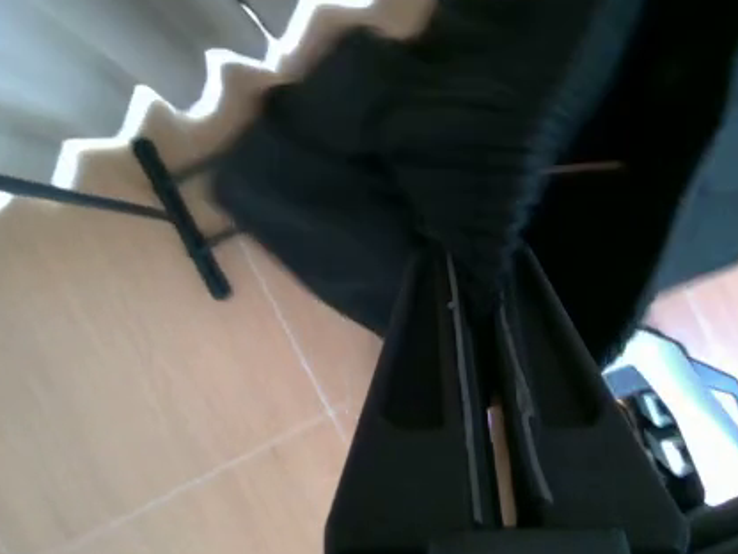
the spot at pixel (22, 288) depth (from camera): 1.42 m.
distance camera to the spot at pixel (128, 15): 1.04 m.
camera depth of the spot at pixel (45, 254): 1.42 m.
